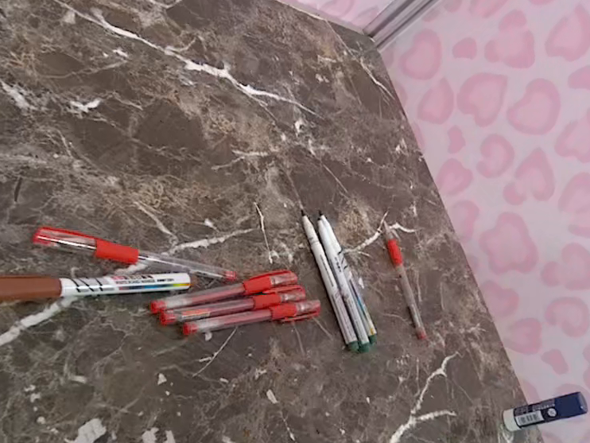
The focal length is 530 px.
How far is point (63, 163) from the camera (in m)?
0.352
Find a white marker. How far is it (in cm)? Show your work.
Location: (327, 275)
Edges: (304, 215), (354, 350)
Span in the image = sqrt((354 - 304)**2 + (350 - 215)**2) = 144 px
Real span ~ 13.0 cm
Distance = focal length * real span / span in the image = 530 * 13.0 / 144 = 47.8 cm
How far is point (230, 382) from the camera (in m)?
0.386
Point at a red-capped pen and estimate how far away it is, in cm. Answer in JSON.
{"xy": [52, 235], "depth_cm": 31.9}
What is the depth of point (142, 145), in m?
0.408
